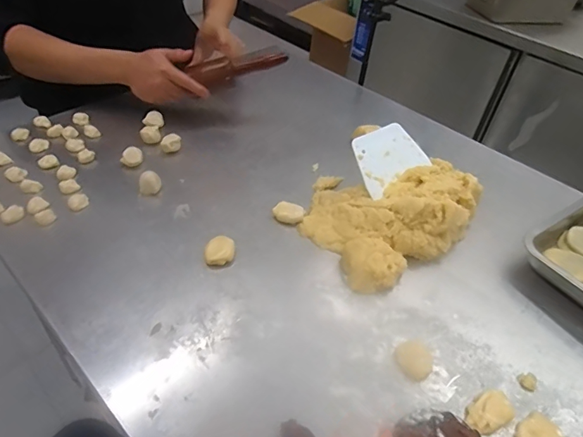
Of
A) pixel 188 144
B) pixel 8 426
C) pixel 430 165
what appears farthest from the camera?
pixel 8 426

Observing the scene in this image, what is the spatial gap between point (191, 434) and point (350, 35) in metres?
1.87

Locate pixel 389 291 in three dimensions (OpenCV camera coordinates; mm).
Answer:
(130, 98, 580)

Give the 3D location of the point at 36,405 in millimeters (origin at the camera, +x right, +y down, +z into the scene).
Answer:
(-734, 537, 1235)

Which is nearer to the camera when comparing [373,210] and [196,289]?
[196,289]

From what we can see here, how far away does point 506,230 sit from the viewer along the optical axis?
68.7cm

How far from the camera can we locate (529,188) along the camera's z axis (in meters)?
0.75

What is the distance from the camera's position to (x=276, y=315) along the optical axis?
540mm

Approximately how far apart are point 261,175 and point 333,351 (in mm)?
339

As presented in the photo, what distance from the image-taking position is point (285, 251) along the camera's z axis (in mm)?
623

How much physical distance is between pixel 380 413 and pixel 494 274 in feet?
0.94

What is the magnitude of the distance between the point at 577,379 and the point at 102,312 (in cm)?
56.3

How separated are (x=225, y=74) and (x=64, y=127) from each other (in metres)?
0.30

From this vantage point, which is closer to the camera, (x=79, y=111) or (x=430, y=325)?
(x=430, y=325)

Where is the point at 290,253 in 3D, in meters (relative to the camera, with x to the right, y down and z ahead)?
(-0.001, 0.051, 0.620)

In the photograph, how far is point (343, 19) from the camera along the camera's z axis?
76.33 inches

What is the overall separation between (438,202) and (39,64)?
0.73 metres

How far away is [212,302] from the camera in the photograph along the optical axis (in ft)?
1.77

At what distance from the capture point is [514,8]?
145.7cm

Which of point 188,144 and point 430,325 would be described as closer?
point 430,325

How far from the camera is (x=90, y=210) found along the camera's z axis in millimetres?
641

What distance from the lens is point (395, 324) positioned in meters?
0.54

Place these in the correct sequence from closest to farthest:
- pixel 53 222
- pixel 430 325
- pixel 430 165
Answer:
pixel 430 325
pixel 53 222
pixel 430 165
